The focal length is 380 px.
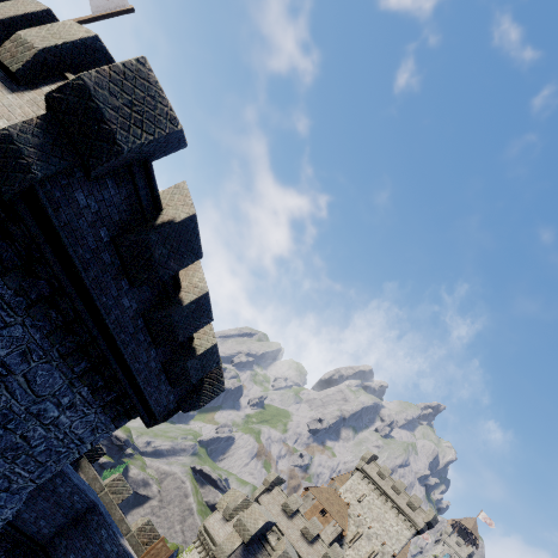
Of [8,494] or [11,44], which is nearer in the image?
[11,44]

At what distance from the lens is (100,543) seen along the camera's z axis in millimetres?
15522

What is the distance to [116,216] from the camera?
7461mm

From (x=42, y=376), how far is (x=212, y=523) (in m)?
21.4

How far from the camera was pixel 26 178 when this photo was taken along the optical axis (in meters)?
5.85

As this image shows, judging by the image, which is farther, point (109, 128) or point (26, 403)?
point (26, 403)

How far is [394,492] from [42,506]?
5077cm

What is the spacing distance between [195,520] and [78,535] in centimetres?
6563

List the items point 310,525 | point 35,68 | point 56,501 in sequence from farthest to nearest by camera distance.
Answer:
point 310,525, point 56,501, point 35,68

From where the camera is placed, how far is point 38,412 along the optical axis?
31.1ft

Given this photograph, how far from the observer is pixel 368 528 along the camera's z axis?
4970 cm

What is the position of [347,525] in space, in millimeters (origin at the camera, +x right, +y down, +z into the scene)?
(8610, 31960, 48363)

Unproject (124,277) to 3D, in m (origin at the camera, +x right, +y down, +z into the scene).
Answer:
(-3.56, -0.01, 8.46)

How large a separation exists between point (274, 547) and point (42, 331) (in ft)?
69.1

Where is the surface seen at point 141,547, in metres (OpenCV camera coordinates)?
(-7.56, 14.75, 19.22)

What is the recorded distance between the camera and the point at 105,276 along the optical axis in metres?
8.06

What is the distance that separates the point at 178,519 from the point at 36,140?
82989 mm

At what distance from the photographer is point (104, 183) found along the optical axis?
691 centimetres

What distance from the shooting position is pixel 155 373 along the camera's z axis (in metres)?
11.4

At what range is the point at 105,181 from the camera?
6.90 m

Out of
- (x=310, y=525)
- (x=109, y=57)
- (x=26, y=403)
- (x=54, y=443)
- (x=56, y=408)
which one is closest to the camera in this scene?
(x=109, y=57)

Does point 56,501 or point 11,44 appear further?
point 56,501

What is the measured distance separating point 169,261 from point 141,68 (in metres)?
3.67
